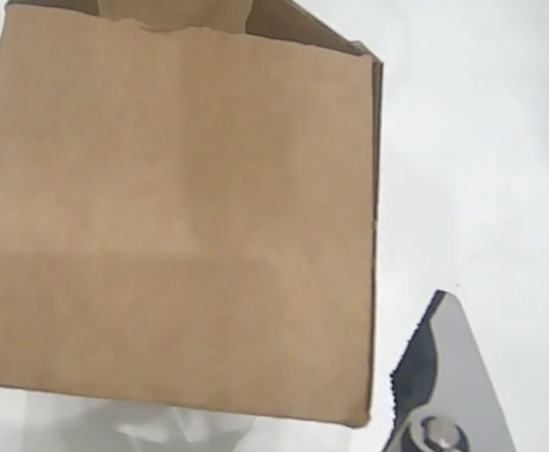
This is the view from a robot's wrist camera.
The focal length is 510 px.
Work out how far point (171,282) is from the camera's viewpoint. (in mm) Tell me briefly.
From the lens, point (171,282) is about 96 mm away.

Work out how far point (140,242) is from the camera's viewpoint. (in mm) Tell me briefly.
From the lens, point (140,242) is about 96 mm away.

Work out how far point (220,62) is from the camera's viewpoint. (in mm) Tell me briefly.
From the lens, point (220,62) is about 109 mm away.

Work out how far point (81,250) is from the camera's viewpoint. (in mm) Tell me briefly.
From the lens, point (81,250) is about 93 mm away.

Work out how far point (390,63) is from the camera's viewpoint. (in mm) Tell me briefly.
From the lens, point (390,63) is about 226 mm away.

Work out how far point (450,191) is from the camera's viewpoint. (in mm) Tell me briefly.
From the lens, point (450,191) is about 215 mm away.

